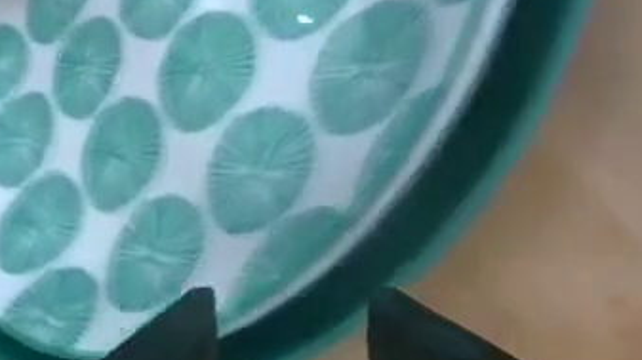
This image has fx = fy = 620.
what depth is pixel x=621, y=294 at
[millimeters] 146 millimeters.
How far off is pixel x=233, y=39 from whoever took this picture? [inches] 6.9 inches.
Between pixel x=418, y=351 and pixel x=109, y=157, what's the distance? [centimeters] 13.6 centimeters.
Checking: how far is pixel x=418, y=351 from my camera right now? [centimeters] 8.2 centimeters.
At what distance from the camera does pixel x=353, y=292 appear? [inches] 5.2 inches.
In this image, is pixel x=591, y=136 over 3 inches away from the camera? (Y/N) Y.
